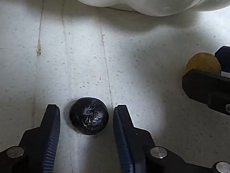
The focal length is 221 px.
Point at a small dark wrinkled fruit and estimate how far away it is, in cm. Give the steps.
Position in the image: (89, 117)
Edge pixels: (68, 116), (109, 116)
Apparent span = 109 - 68 = 41 px
True span ≈ 2.3 cm
Distance from the camera = focal length · true span / apparent span = 221 · 2.3 / 41 = 12.4 cm
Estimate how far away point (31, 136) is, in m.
0.09
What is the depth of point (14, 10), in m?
0.19
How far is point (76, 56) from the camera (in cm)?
16.0
